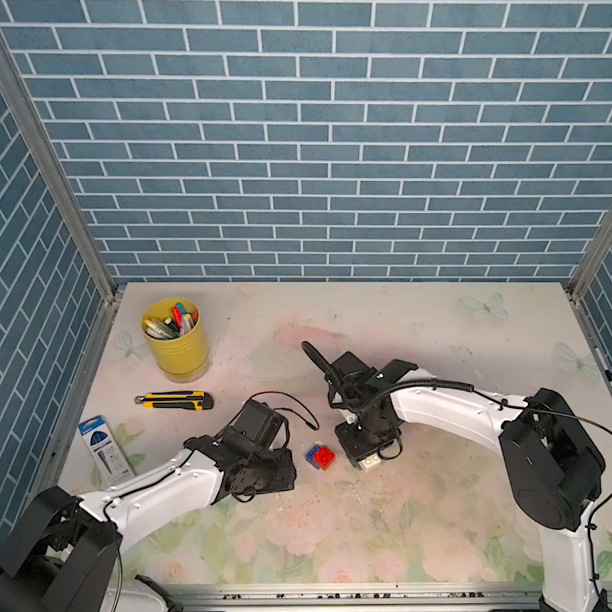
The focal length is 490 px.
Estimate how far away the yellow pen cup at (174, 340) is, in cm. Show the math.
Physical size ≈ 17.8 cm
Opposite edges: (167, 299), (182, 382)
Size in pixels = √((182 − 167)² + (382 − 299)²) = 84 px
Distance from the camera = focal length × physical size / size in pixels = 490 × 17.8 / 84 = 103.8 cm
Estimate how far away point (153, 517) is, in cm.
52.1
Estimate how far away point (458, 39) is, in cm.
82.6
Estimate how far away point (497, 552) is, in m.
0.838
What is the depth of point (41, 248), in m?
0.992
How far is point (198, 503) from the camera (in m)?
0.597
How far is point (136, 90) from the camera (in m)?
0.893
